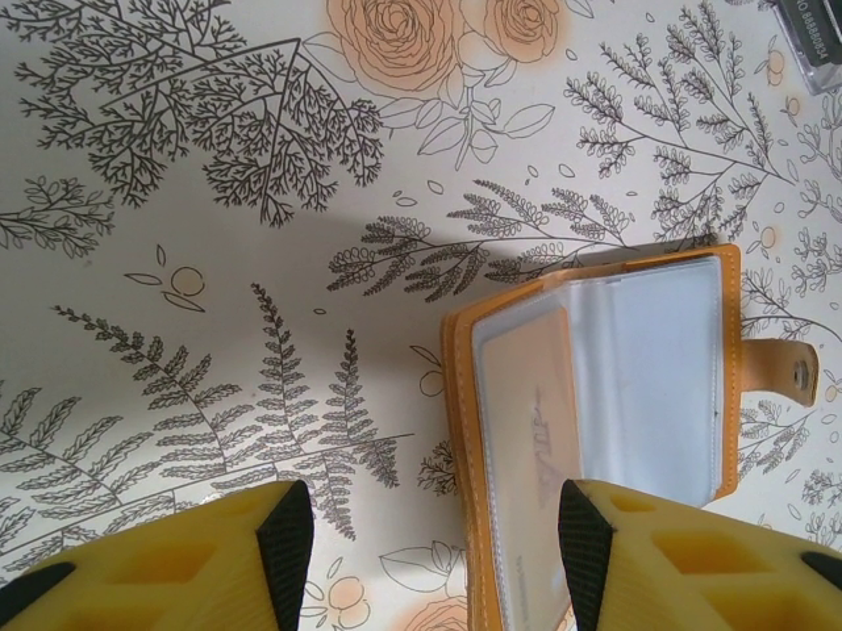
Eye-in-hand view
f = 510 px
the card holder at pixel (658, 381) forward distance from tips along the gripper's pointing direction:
8.1cm
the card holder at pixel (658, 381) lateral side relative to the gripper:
right
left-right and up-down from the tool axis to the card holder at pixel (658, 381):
right: 7.9cm and down: 2.7cm
